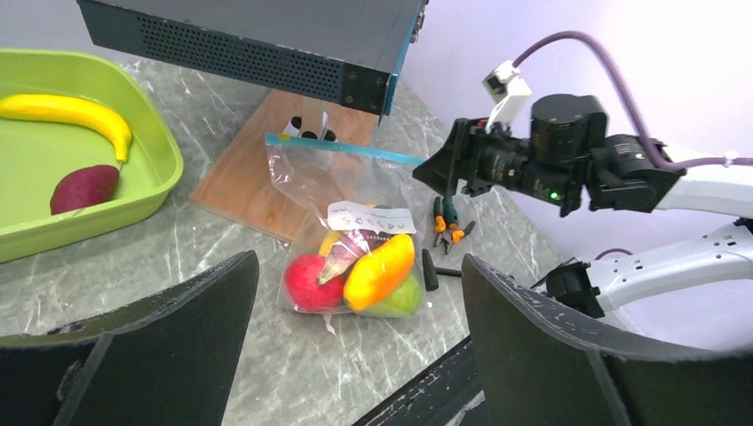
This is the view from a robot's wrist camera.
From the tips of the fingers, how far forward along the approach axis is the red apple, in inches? 5.1 inches
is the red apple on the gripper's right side no
